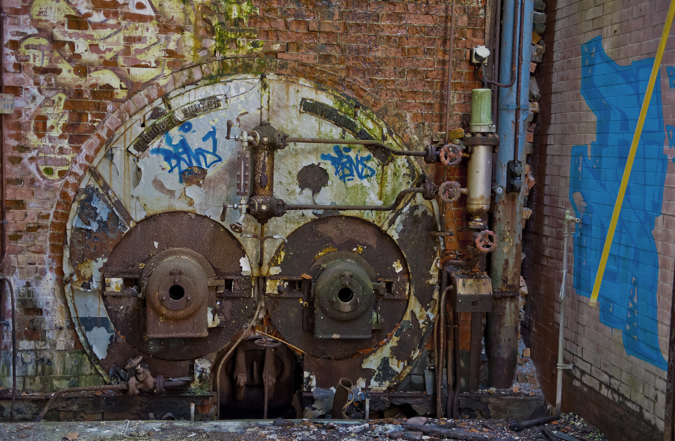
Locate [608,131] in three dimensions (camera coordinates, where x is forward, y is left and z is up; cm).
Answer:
(349, -172, 56)

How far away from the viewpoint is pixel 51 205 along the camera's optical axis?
3.73 meters

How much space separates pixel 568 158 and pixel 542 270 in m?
0.91

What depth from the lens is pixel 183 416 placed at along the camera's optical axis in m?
3.93

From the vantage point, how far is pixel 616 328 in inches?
134

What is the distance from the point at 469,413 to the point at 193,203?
254cm

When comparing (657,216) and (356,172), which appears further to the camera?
(356,172)

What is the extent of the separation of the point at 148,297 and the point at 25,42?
6.11 feet

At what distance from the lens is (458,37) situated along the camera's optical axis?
3.94 m

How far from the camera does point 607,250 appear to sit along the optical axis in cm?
350

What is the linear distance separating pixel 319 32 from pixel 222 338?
89.3 inches

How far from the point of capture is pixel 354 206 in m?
3.84

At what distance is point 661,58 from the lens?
3035 mm

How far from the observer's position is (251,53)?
12.5 ft

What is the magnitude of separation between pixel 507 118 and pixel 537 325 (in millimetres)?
1652

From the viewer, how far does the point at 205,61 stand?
376 centimetres

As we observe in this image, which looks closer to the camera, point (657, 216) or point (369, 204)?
point (657, 216)

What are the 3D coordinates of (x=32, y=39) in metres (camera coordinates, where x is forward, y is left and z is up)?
(3.62, 2.01, 1.19)

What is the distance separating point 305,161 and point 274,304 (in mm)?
1038

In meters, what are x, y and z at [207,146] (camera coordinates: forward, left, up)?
(3.75, 0.89, 0.50)

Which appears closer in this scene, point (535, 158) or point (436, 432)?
point (436, 432)
